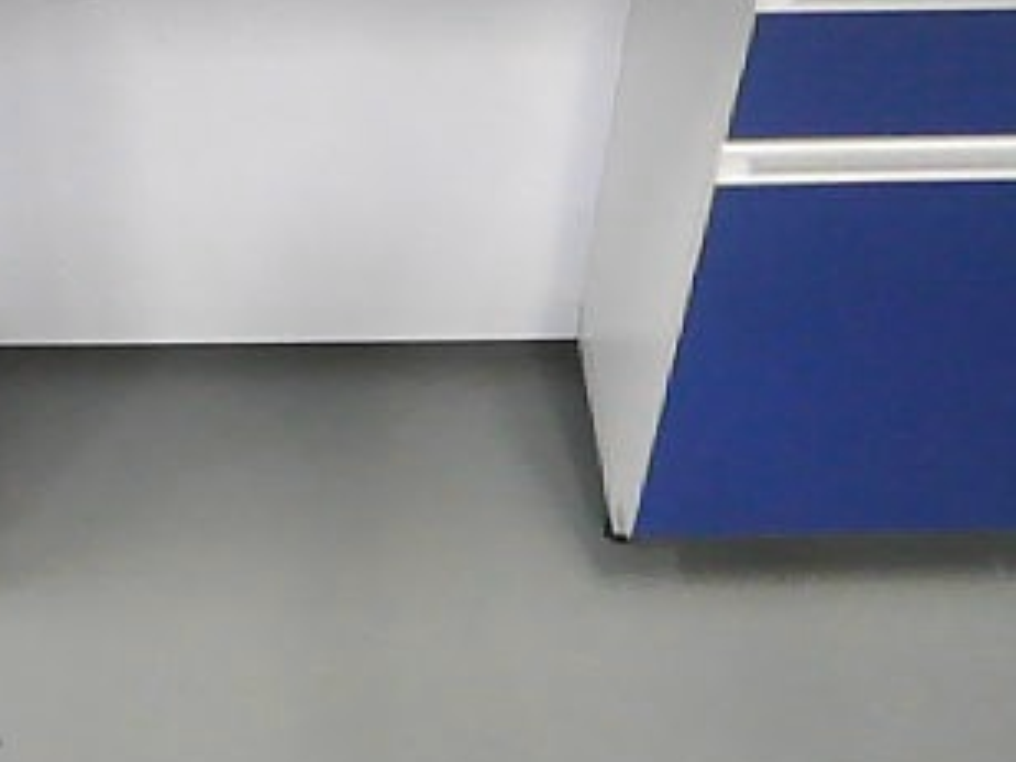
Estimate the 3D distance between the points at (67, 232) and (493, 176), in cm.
44.4
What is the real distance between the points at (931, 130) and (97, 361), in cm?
95.7
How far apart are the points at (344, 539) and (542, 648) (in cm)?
24.7
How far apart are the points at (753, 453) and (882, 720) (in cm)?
30.5
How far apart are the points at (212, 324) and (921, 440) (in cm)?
75.8
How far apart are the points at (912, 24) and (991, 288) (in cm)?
27.0
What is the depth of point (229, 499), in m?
1.73
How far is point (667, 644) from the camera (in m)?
1.59
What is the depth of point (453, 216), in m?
1.69
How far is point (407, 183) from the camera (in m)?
1.65
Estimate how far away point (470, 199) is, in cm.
166.7
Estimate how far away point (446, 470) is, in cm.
175.2
